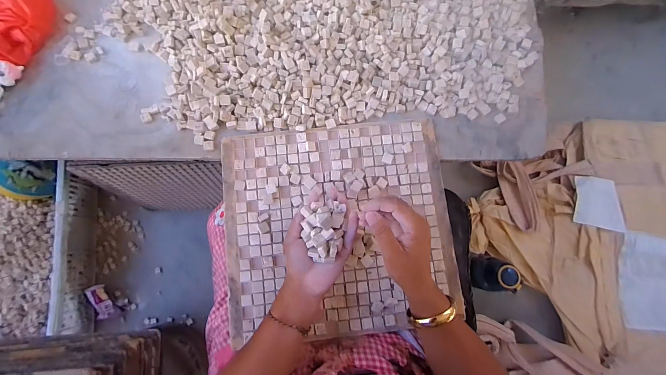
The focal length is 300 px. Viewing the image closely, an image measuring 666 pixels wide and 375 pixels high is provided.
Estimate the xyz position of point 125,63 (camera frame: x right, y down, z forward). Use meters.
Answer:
(-0.373, -0.223, 0.541)

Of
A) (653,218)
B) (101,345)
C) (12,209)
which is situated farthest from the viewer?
(653,218)

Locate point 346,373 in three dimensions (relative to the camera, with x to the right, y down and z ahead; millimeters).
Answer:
(17, 240, 387)

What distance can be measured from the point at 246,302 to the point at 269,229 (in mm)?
111

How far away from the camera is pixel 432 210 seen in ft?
1.55

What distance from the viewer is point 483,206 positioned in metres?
0.93

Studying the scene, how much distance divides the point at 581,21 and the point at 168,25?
1457 mm

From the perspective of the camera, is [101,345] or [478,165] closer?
[101,345]

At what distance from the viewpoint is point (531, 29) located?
0.55 metres

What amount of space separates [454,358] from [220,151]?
1.504 feet

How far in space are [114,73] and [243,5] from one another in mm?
262

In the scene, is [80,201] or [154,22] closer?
[154,22]

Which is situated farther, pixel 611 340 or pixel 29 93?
pixel 611 340

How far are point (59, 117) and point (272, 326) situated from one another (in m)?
0.51

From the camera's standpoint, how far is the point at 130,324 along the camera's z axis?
2.871 feet

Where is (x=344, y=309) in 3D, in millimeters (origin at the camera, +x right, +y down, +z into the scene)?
(17, 180, 444)

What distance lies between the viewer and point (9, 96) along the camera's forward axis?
20.30 inches

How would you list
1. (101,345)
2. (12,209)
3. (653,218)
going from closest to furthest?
1. (101,345)
2. (12,209)
3. (653,218)

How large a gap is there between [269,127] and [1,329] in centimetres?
91.8

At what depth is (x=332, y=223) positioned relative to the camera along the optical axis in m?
0.38

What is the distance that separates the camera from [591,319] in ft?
2.87

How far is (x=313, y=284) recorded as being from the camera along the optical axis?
1.227ft

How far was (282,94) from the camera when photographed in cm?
49.6
